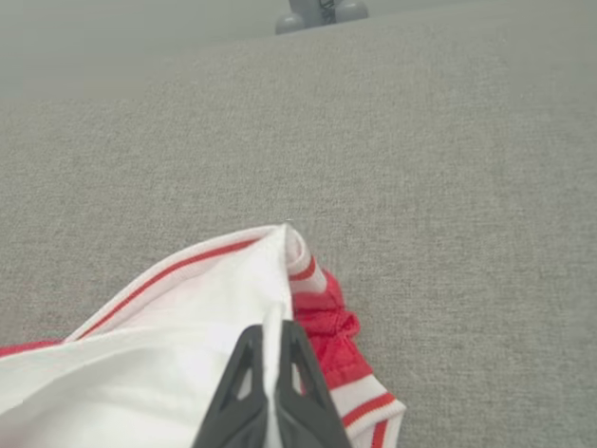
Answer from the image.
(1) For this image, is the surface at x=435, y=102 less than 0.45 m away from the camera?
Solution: Yes.
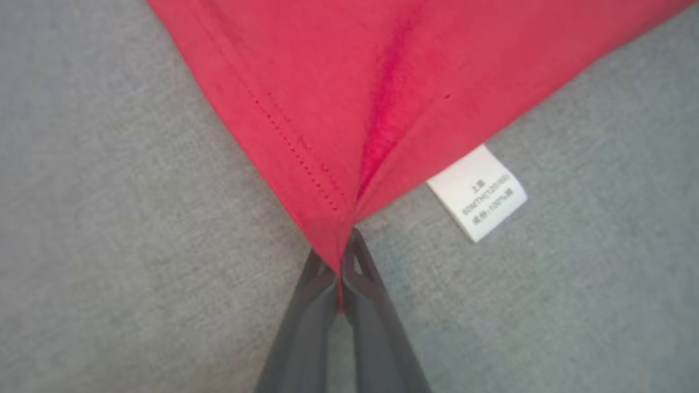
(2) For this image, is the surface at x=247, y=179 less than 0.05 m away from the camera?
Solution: No.
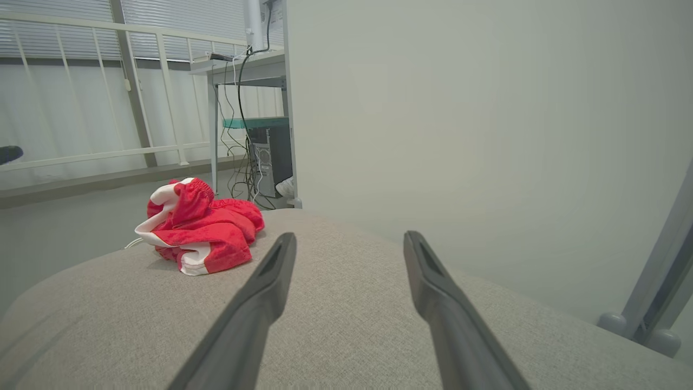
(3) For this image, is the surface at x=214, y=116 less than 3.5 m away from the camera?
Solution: Yes.
